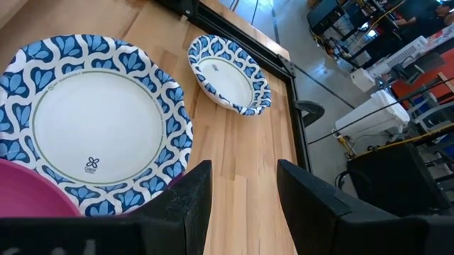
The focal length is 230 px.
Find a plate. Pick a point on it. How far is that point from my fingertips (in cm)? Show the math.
Where the fingertips would meet: at (247, 167), depth ≈ 10.9 cm
Plate: at (229, 74), depth ≈ 48.2 cm
Forward = object depth - fingertip depth = 48.2 - 10.9 = 37.3 cm
Right of the fingertips ≈ -0.1 cm
Down from the fingertips ≈ -13.2 cm
Straight-line distance = √(forward² + right² + down²) = √(37.3² + (-0.1)² + (-13.2)²) = 39.6 cm
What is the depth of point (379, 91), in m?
2.382
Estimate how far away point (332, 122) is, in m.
2.703
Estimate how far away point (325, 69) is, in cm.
348.7
